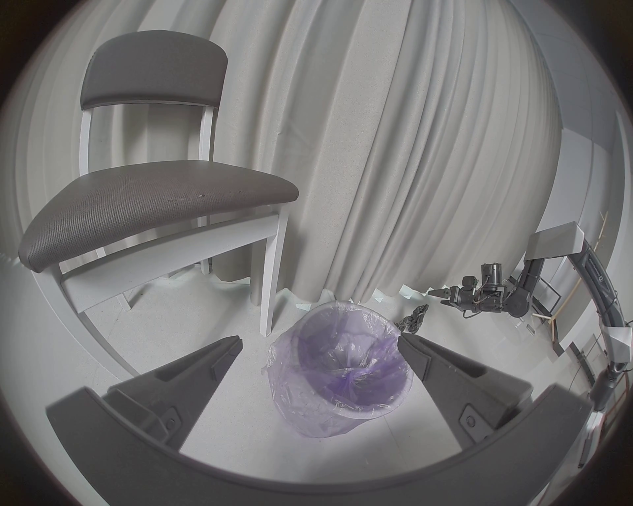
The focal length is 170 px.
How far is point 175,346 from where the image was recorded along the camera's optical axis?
14.33 inches

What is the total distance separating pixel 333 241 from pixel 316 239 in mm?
54

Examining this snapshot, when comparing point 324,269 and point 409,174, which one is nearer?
point 409,174

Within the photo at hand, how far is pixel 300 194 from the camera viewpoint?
0.472 m

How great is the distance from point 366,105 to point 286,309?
2.234 feet

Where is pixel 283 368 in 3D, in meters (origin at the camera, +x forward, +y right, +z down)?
(0.232, -0.049, 0.178)

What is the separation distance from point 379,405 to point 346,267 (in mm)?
477

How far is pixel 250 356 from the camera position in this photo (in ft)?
1.383

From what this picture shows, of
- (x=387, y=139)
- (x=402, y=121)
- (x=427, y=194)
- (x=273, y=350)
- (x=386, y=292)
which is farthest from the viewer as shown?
(x=386, y=292)

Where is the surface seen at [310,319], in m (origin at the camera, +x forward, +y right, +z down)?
(0.309, -0.010, 0.125)

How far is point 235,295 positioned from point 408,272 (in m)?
0.747

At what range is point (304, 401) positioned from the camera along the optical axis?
0.193 m

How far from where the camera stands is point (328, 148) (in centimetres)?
41.8

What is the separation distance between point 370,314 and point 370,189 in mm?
372

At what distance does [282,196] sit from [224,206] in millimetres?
94

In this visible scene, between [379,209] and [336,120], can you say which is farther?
[379,209]

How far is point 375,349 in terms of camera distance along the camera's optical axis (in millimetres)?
350

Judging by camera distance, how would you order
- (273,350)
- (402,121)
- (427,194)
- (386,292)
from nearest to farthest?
(273,350)
(402,121)
(427,194)
(386,292)

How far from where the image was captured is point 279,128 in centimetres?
30.4

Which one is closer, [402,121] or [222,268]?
[402,121]

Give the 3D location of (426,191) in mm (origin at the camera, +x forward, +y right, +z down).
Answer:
(561, 424, -237)

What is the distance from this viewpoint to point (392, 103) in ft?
1.159

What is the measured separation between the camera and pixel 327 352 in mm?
368
